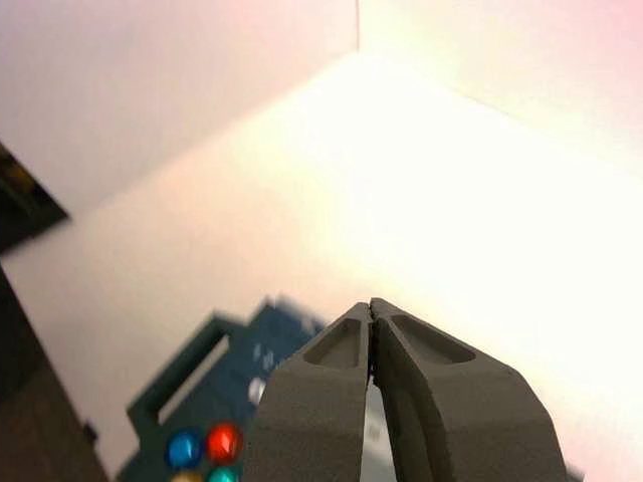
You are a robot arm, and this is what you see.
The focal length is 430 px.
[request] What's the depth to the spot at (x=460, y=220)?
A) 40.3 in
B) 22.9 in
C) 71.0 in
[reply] B)
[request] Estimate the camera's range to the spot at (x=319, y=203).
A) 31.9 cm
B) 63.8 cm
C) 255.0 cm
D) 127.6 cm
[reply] B)
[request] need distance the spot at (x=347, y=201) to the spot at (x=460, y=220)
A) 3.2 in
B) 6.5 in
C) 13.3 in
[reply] B)
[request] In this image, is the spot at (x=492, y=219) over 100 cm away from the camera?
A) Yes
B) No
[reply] B)
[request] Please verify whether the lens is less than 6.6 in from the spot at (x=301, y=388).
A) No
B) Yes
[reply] B)
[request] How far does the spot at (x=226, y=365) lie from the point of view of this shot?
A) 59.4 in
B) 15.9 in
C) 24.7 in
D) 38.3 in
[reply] B)
